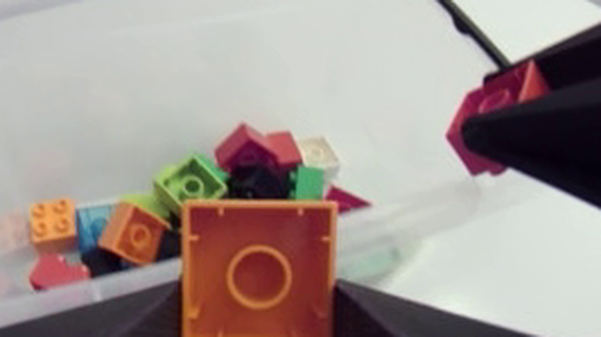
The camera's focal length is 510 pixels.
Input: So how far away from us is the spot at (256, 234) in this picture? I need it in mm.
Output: The spot at (256, 234) appears at a camera distance of 106 mm.
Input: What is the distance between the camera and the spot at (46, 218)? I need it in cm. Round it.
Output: The spot at (46, 218) sits 31 cm from the camera.
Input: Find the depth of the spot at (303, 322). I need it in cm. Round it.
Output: From where the picture was taken, the spot at (303, 322) is about 11 cm away.
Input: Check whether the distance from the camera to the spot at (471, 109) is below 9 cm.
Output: nope
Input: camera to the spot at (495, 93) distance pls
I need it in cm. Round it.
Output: The spot at (495, 93) sits 17 cm from the camera.
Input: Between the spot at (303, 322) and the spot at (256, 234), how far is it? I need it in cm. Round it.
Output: As the crow flies, the spot at (256, 234) to the spot at (303, 322) is 2 cm.
